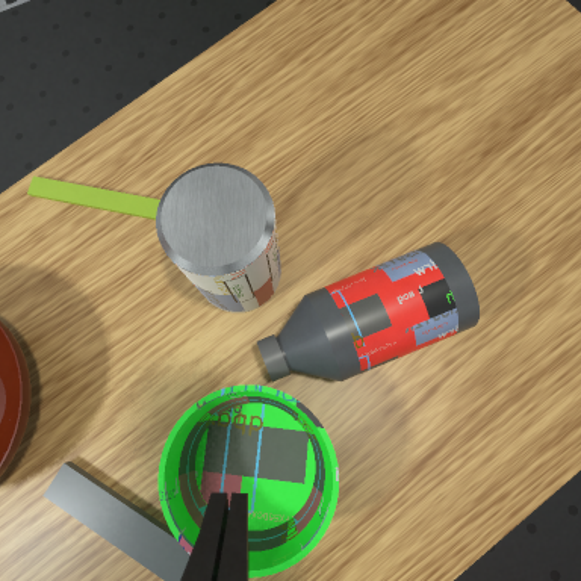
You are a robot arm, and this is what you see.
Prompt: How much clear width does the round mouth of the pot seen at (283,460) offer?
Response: 102mm

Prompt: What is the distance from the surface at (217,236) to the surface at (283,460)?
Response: 174mm

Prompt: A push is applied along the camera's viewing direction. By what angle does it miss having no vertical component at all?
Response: 77°

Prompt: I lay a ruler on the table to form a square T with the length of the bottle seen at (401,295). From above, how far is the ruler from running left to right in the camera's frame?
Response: 70°

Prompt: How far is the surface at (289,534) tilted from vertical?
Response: 9°

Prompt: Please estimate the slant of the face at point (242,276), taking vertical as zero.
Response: 1°

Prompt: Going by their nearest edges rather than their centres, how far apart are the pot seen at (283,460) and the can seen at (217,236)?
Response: 56mm

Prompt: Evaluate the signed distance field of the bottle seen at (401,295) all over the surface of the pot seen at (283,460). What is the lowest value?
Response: 8mm

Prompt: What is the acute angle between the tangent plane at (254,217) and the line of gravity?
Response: 90°

